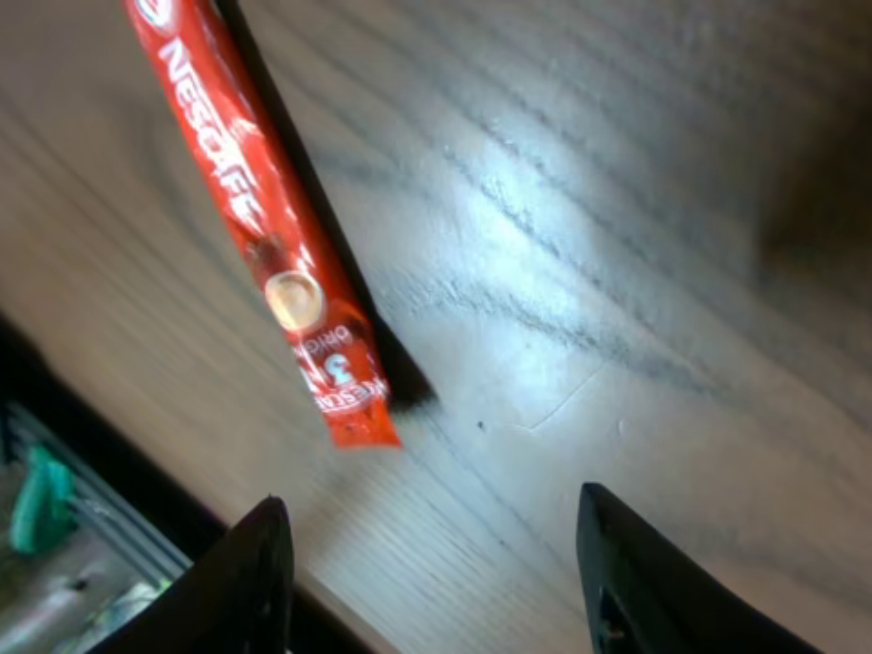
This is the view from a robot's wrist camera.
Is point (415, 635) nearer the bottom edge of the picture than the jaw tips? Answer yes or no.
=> yes
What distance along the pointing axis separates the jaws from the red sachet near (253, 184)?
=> 8.6 cm
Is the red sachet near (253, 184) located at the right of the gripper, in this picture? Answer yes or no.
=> no
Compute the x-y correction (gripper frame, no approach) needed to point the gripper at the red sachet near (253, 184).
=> left by 4.5 cm, up by 4.0 cm
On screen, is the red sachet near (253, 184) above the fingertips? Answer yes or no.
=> yes
